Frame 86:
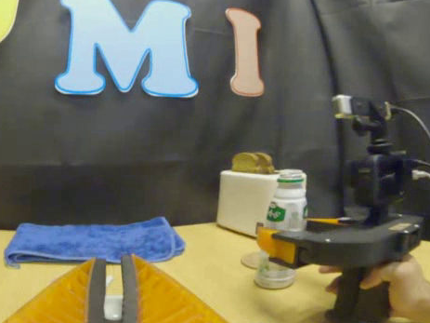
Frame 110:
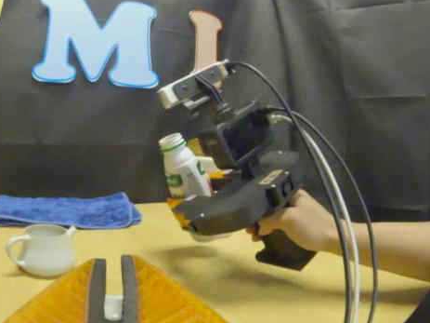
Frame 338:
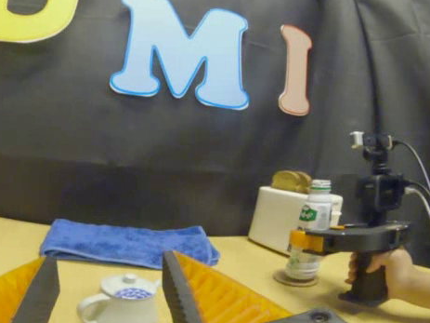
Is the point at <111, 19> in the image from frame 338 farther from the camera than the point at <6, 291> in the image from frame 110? yes
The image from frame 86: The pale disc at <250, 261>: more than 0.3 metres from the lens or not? yes
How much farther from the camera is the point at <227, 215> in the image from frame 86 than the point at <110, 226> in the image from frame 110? 0.175 metres
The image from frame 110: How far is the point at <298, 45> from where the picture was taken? 1.074 metres
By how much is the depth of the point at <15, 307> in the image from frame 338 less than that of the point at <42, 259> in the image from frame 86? 0.362 metres
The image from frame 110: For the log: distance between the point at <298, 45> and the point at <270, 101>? 0.291 metres
